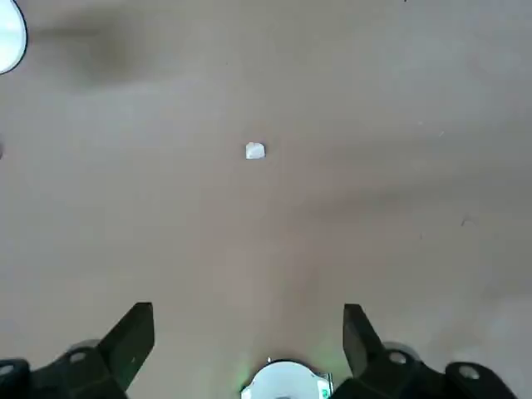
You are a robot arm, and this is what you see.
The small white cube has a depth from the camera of 21.8 inches.
